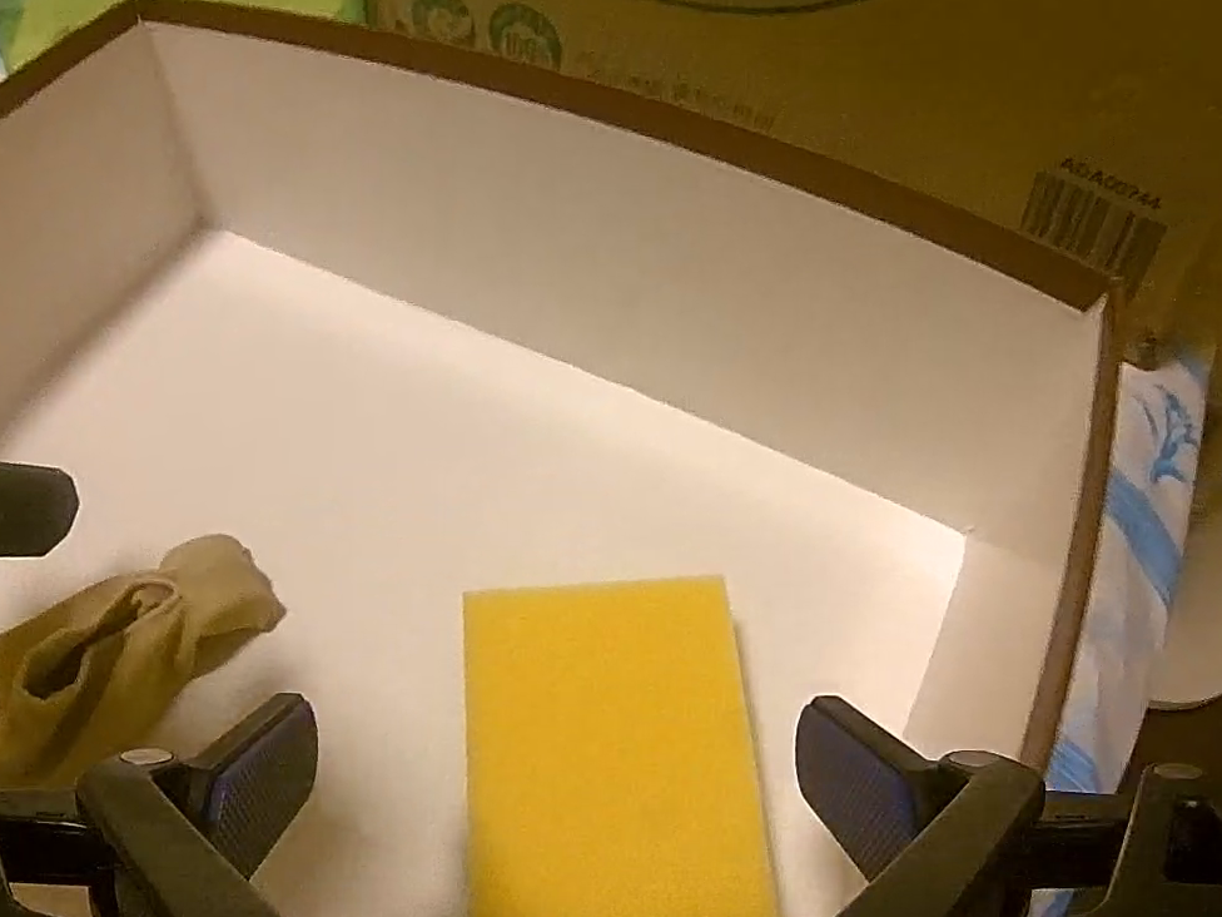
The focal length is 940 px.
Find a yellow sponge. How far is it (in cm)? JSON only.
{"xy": [617, 748], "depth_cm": 21.8}
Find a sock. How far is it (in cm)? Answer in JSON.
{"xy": [110, 642], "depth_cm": 24.7}
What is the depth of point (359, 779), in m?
0.248
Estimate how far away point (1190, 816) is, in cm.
7.3
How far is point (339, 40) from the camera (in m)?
0.269
